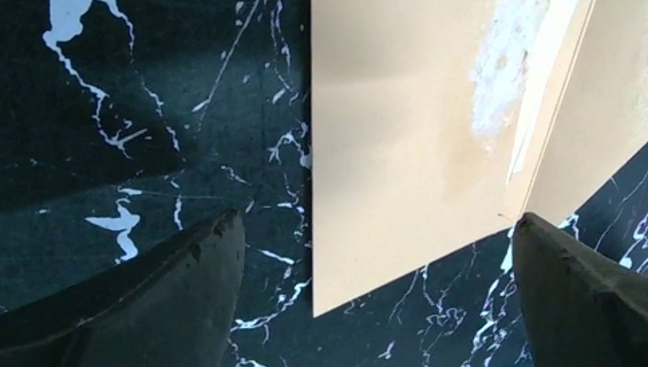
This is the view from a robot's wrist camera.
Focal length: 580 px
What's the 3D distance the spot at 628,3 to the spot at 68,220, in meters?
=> 0.188 m
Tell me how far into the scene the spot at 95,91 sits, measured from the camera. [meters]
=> 0.136 m
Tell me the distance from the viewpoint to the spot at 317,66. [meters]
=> 0.156 m
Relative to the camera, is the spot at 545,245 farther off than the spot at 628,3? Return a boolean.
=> False
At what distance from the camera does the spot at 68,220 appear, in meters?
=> 0.157 m
